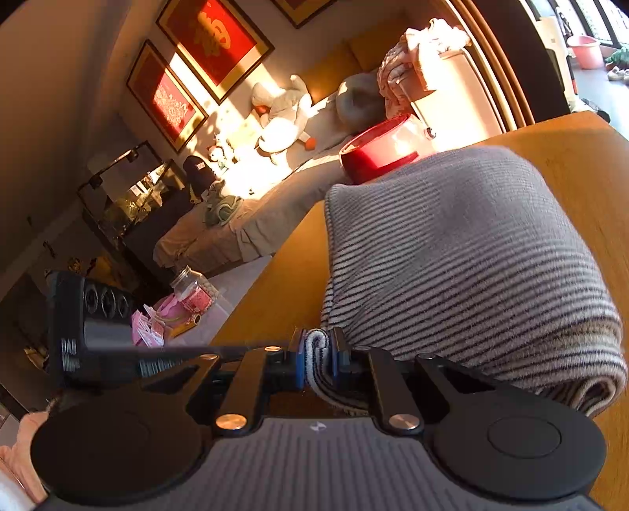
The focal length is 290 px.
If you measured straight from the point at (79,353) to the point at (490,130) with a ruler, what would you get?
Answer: Roughly 98.6 cm.
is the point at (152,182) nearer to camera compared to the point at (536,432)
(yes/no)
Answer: No
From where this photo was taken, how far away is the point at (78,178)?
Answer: Its depth is about 289.2 cm.
